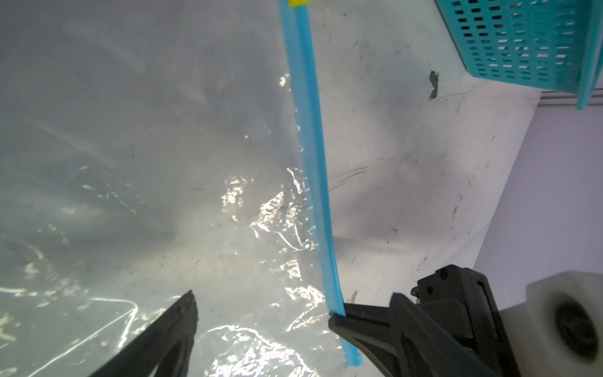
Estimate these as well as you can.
**Question:** After a vertical flip (top swapped with bottom), which half of the image would the dark stain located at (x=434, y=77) be in, left or right?
**Answer:** right

**Question:** With the camera turning rightward, would whatever is at the centre of the current view leave the shot earlier or later than the dark stain?
**Answer:** earlier

